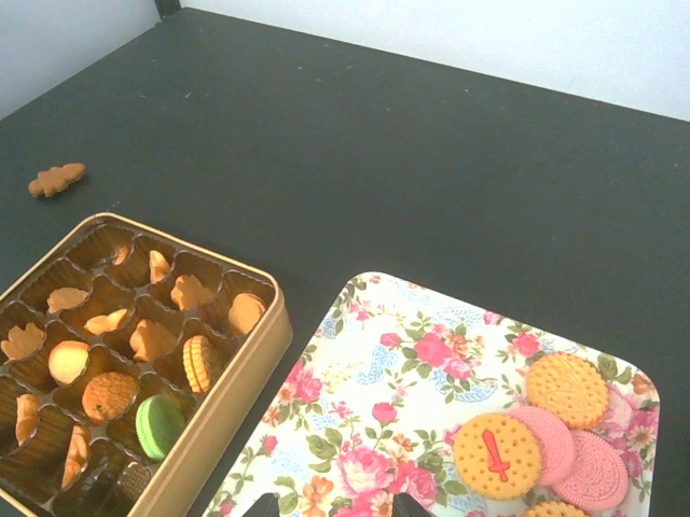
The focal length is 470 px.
**Give an estimate of the distance between the surface at (616, 60) and the surface at (469, 302).**
32.7 cm

**Which is further into the scene, the surface at (541, 239) or the surface at (591, 139)?**
the surface at (591, 139)

**At what distance from the camera does the surface at (84, 305) appear?**
31.9 cm

**The surface at (616, 60) is how far from the camera?**
48.6 cm

**Tell me how far it is between the surface at (541, 239) and the surface at (410, 350).**
15.4 cm

